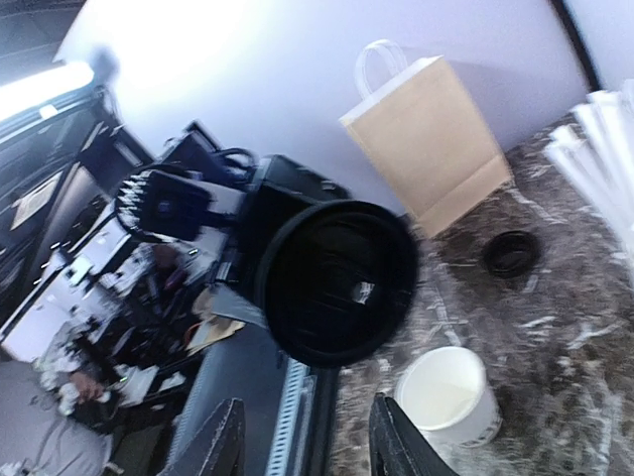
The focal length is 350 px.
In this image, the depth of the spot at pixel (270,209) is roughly 22.6 cm.
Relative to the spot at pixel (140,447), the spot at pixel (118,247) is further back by 17.4 cm.
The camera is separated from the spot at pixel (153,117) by 75.4 cm.
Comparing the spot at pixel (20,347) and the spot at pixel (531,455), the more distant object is the spot at pixel (20,347).
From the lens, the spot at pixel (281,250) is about 16.0 cm away.
